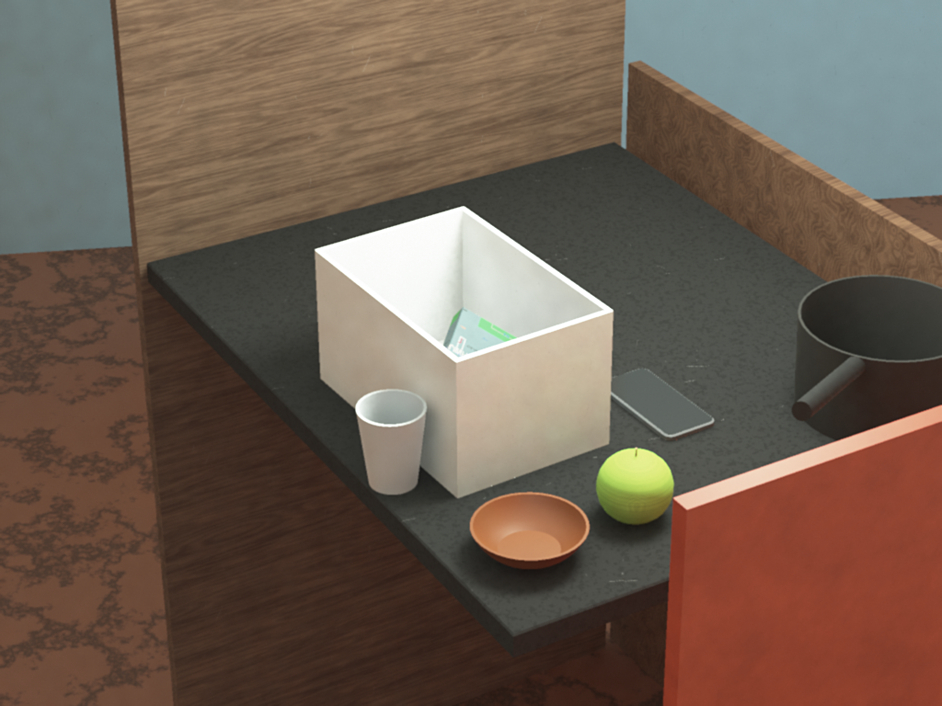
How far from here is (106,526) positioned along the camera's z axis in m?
3.980

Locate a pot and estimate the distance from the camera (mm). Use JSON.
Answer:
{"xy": [871, 332], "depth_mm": 2652}

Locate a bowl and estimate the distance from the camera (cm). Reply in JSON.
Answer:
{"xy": [529, 529], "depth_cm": 236.9}

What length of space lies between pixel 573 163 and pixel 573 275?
0.331 metres

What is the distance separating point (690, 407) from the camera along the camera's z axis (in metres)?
2.572

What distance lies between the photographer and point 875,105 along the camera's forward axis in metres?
4.967

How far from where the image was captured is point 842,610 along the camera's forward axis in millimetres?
2002

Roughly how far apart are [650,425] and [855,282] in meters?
0.303

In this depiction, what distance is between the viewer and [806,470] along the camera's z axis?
189.5 cm

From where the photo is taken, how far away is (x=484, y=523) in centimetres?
235.1

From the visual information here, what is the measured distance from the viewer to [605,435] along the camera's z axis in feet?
8.245

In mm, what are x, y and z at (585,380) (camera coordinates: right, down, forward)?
(125, 30, 2459)

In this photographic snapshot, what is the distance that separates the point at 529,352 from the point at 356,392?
0.267m

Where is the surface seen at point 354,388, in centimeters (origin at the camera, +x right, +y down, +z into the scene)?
(-13.3, 4.0, 257.5)

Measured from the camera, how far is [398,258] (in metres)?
2.627

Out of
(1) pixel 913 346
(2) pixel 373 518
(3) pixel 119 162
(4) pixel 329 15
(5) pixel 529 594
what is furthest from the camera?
(3) pixel 119 162

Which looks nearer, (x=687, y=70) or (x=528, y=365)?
(x=528, y=365)

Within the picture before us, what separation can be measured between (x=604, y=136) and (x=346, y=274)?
79.2cm

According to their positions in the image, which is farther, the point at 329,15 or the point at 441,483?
the point at 329,15
